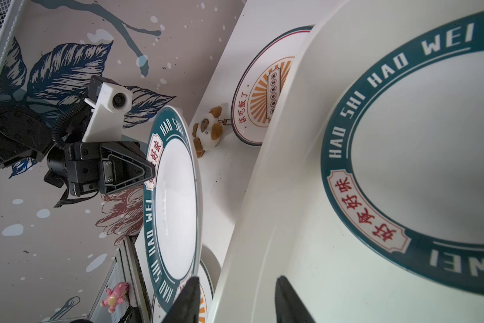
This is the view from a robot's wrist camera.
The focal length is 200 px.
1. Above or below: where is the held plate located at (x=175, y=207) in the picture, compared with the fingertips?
The held plate located at (x=175, y=207) appears above the fingertips in the picture.
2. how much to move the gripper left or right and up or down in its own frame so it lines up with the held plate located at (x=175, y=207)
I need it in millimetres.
Move the gripper 69 millimetres to the left and 48 millimetres down.
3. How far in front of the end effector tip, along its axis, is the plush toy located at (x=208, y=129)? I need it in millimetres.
300 millimetres from the fingertips.
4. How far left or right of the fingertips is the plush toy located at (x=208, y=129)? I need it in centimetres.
About 5.0 centimetres to the left.
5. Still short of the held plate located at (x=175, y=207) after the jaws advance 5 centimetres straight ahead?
yes
